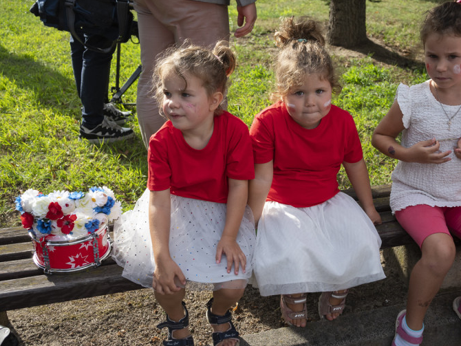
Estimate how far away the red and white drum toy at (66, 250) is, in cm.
203.5
